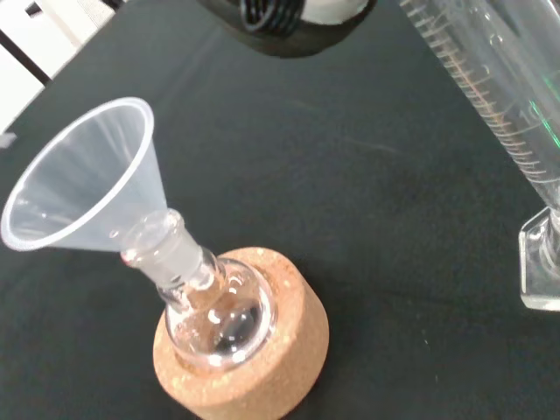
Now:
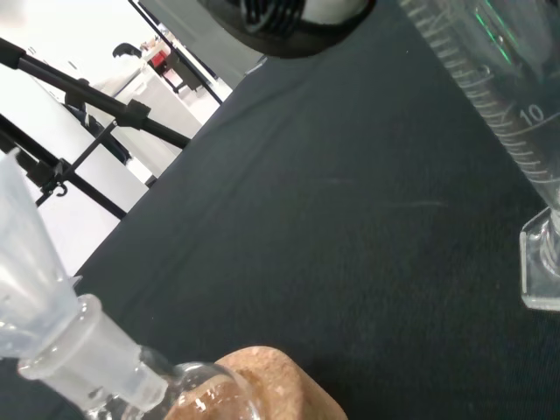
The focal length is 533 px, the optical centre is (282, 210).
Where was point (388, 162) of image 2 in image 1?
[353, 98]
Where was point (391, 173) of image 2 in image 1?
[355, 110]
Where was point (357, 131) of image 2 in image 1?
[322, 56]
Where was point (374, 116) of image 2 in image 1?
[339, 45]
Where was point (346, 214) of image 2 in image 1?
[314, 139]
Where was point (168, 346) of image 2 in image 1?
hidden
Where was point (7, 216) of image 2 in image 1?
[147, 162]
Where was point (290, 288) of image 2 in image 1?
[264, 195]
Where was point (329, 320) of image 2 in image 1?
[302, 228]
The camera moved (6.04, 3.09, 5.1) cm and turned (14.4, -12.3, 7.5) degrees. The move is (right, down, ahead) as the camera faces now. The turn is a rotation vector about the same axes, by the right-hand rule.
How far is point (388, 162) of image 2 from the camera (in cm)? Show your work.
Same point in image 1: (353, 98)
Lens distortion: small
Corrected for the turn = (353, 98) rotated by (-14.4, 12.3, -7.5) degrees = (465, 215)
Parallax in x = 465 - 388 = 77 px
Pixels from centre = 465 - 282 = 183 px
Depth = (focal length · move right - pixels from centre · move ahead) / parallax = (533 · 6.04 - 183 · 5.1) / 77 = (3219.32 - 933.3) / 77 = 2286.02 / 77 = 29.7 cm
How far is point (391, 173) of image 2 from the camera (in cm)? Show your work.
Same point in image 1: (355, 110)
Lens distortion: small
Corrected for the turn = (355, 110) rotated by (-14.4, 12.3, -7.5) degrees = (469, 227)
Parallax in x = 469 - 391 = 78 px
Pixels from centre = 469 - 282 = 187 px
Depth = (focal length · move right - pixels from centre · move ahead) / parallax = (533 · 6.04 - 187 · 5.1) / 78 = (3219.32 - 953.7) / 78 = 2265.62 / 78 = 29.0 cm
